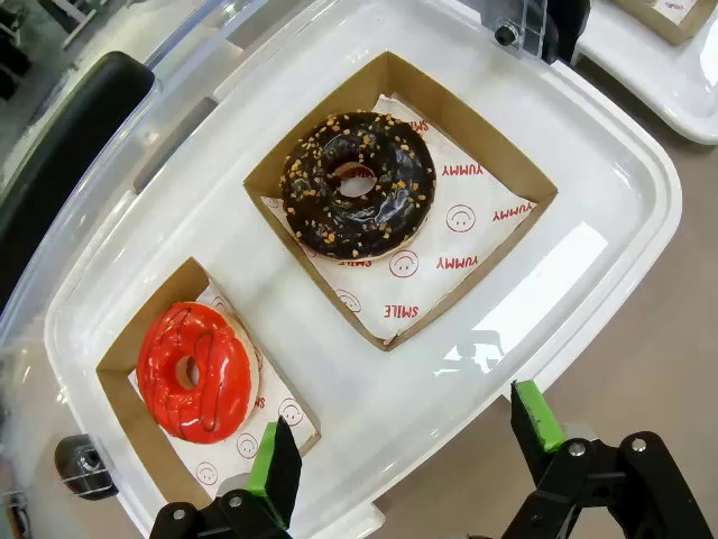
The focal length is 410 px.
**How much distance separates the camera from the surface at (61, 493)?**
29.4 centimeters

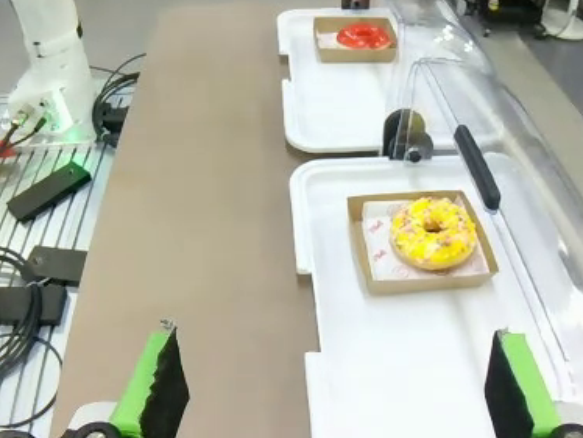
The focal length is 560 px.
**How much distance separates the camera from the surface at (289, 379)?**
51.3 centimeters

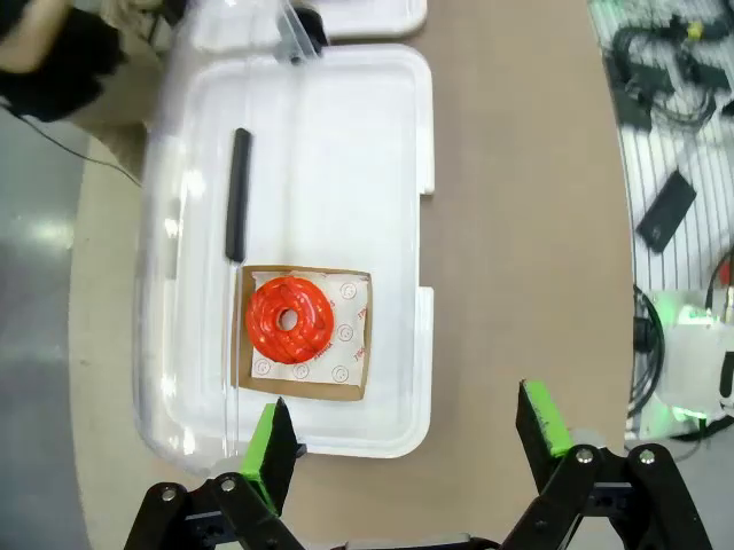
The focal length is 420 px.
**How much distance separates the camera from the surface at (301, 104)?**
46.1 centimeters

